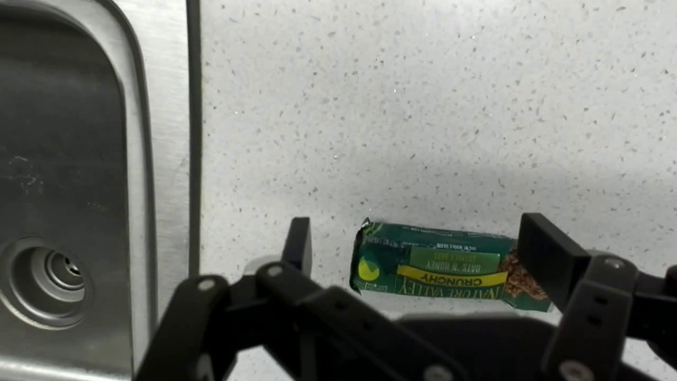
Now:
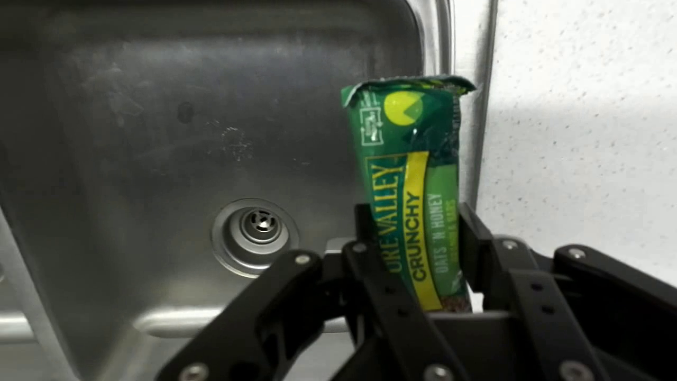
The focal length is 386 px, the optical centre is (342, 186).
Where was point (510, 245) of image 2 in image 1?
on the gripper
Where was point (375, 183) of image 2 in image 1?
moved
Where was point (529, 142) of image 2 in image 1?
[254, 233]
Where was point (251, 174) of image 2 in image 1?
[41, 211]
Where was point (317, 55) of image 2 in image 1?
[112, 94]
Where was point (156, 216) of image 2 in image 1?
out of view
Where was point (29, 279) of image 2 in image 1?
out of view
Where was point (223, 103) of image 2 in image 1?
[10, 128]
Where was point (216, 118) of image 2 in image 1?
[2, 143]
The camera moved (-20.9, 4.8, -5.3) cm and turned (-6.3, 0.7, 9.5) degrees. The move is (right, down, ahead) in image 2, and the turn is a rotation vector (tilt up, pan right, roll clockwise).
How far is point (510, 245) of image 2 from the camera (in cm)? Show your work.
In image 1: it moves with the camera, so can't triangulate
Depth by eye: about 12.4 cm
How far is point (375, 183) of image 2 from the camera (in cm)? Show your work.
In image 1: it moved, so can't triangulate
Depth by eye: about 14.4 cm
